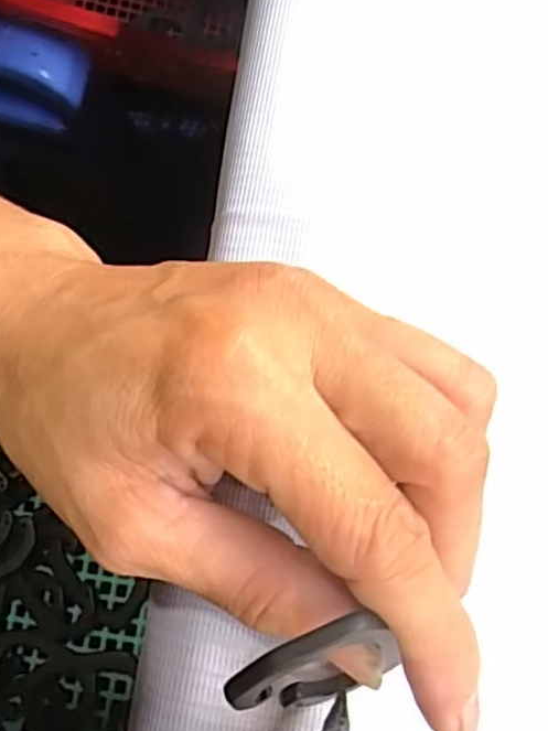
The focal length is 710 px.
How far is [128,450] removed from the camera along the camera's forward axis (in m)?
0.133

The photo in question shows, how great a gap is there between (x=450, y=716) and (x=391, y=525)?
0.037 metres

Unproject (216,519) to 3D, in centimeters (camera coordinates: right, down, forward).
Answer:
(-1.1, 3.0, 14.1)

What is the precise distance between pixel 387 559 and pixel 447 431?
0.080ft

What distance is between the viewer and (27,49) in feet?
1.338

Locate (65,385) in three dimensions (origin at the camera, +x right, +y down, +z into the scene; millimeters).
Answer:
(-39, 4, 134)

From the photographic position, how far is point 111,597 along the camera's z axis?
316 mm

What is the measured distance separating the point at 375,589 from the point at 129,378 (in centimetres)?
5.6

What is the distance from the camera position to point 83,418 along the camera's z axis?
133 mm

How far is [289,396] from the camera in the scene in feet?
0.400

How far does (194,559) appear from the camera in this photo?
0.137 m

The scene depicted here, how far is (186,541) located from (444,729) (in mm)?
57

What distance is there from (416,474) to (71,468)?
0.215ft

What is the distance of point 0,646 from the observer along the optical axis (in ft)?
1.025

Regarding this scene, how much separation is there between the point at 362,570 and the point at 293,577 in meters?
0.021

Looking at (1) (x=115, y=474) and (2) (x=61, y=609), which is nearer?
(1) (x=115, y=474)

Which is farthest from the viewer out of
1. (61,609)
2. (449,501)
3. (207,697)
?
(61,609)

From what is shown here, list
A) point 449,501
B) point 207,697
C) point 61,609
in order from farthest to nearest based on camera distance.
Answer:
point 61,609, point 207,697, point 449,501

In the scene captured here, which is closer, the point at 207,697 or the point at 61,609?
the point at 207,697

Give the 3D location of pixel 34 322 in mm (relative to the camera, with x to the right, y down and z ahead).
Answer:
(-49, -9, 145)

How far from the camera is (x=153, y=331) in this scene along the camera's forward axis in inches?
5.08

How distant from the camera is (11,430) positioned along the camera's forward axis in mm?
145
